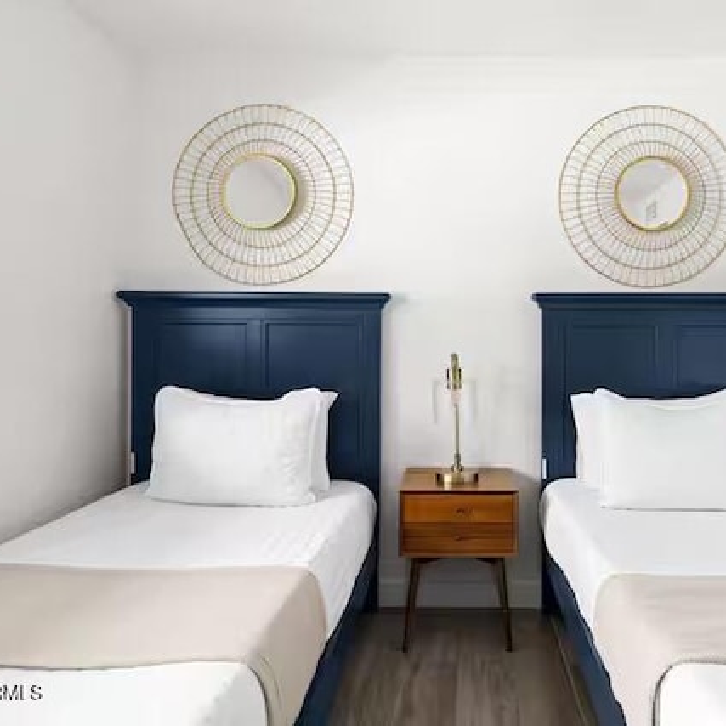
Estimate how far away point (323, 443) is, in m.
2.998
